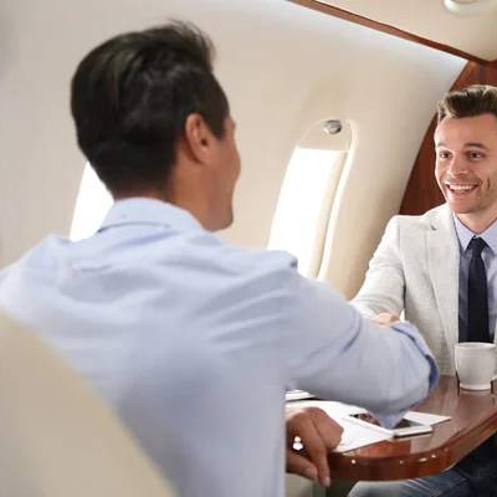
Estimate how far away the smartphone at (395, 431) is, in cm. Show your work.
Edges: (348, 419), (432, 431)
Real size across the view ≈ 15.6 cm
Apparent size = √((432 − 348)² + (431 − 419)²) = 85 px
Focal length ≈ 840 px
Depth = focal length × real size ÷ apparent size = 840 × 15.6 ÷ 85 = 154.2 cm
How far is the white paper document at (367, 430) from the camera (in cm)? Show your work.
Edges: (292, 403), (445, 421)
Real size across the view ≈ 29.3 cm
Apparent size = √((445 − 292)² + (421 − 403)²) = 154 px
Depth = focal length × real size ÷ apparent size = 840 × 29.3 ÷ 154 = 159.8 cm
